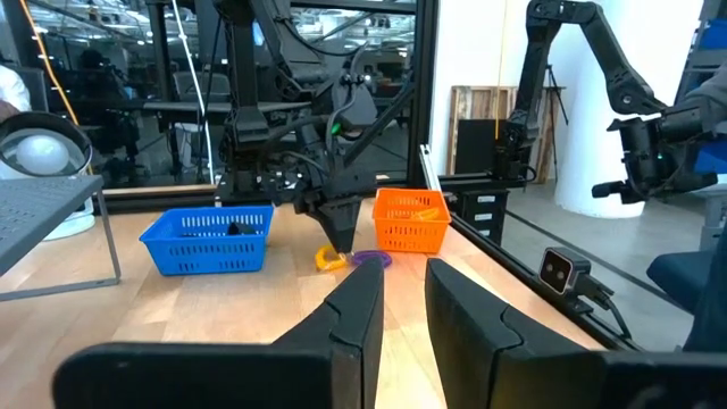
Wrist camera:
A puck slides from the blue tray at (190, 244) horizontally toward the left border of the image. Will it go over the image's central vertical line?
Answer: No.
To slide the blue tray at (190, 244) toward the centre of the photo, which side of it should you push on, right or left?
Answer: Left.
